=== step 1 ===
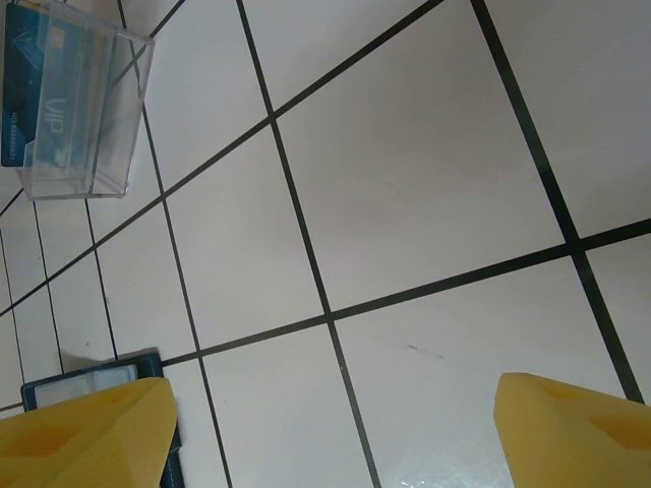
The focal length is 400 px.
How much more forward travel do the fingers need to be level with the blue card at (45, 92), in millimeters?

177 mm

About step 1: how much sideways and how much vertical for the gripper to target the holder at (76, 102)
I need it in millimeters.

157 mm left, 43 mm up

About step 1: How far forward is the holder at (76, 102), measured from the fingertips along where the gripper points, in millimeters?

192 mm

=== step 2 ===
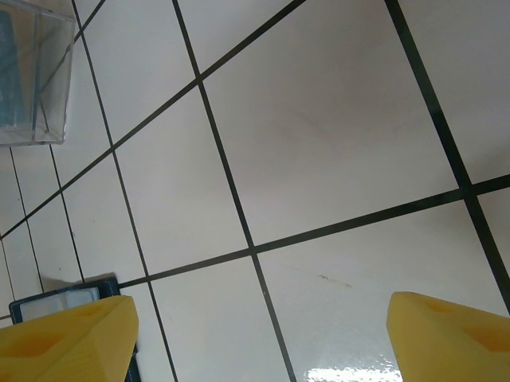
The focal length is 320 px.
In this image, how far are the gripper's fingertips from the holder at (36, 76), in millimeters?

273 mm

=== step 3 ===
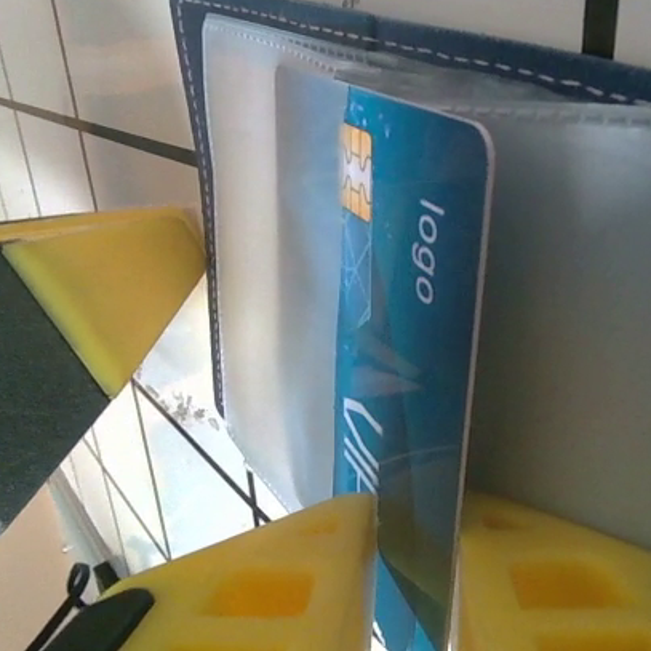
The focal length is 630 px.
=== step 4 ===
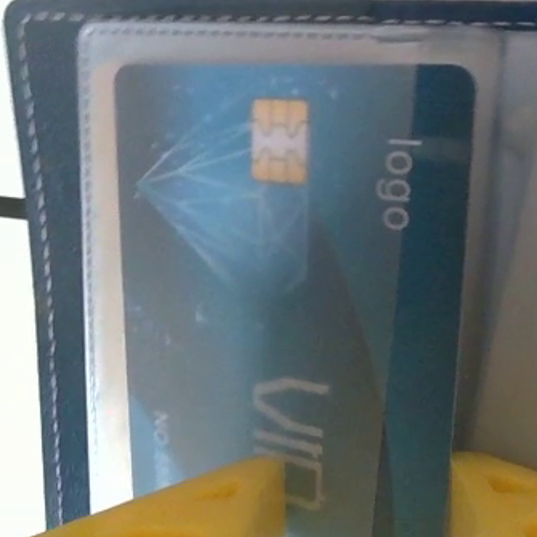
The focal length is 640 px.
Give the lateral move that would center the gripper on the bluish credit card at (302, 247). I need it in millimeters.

8 mm left

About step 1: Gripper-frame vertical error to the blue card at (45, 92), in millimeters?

51 mm up

